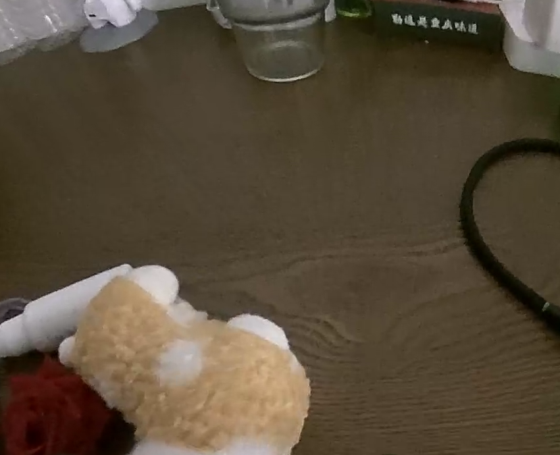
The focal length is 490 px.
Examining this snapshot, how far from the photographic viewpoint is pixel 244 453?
0.488ft

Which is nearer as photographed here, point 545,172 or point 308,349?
point 308,349

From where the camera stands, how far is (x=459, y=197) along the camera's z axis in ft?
0.896

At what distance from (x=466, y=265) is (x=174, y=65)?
0.287m

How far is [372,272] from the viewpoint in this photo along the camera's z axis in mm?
246

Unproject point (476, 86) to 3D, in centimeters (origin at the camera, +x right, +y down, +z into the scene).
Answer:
(14.6, -11.2, 34.0)

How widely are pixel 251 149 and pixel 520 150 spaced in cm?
17.5

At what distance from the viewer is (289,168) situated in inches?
11.77

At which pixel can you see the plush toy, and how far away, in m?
[191,405], 0.153 m

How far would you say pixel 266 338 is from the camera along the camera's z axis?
167 mm

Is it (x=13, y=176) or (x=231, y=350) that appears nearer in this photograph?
(x=231, y=350)

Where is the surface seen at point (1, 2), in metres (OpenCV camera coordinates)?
(-0.276, -0.258, 0.420)

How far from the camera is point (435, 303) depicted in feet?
0.759

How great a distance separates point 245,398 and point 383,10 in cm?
34.0

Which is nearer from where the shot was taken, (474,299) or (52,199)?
(474,299)

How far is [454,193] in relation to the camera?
0.275m

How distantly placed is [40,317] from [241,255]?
109 millimetres

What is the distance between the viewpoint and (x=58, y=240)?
0.946 feet
